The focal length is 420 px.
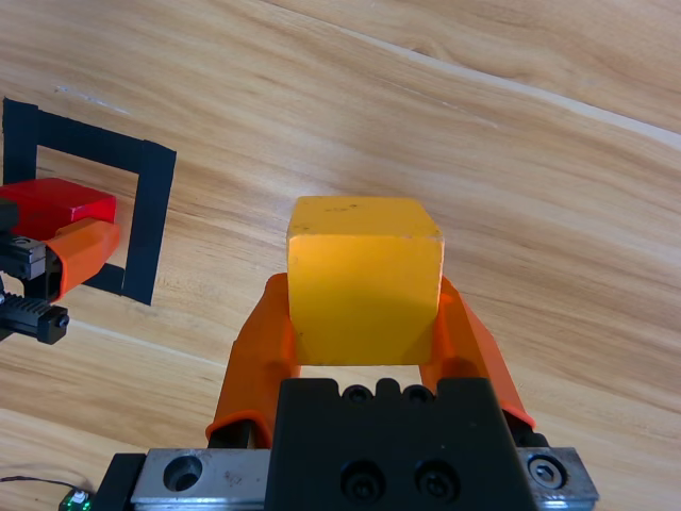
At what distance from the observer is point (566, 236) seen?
0.791 ft

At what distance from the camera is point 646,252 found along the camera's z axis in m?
0.24

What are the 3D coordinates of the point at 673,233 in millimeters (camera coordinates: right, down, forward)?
(191, -18, 236)

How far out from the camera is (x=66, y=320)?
181 millimetres

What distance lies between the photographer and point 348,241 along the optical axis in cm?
11.2

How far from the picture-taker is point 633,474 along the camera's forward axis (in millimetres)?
291

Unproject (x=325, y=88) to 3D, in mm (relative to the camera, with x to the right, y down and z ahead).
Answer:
(-8, -94, 224)

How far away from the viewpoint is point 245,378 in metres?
0.10

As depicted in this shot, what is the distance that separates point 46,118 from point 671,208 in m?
0.36

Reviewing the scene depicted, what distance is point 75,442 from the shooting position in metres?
0.31

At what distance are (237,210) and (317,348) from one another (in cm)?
14.7

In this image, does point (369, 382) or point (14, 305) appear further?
point (369, 382)

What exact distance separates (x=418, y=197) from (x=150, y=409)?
0.784 feet

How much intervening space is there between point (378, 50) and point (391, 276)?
0.501 feet

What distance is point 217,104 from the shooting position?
230 millimetres

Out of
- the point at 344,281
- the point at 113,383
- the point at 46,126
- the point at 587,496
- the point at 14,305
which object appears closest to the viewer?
the point at 587,496
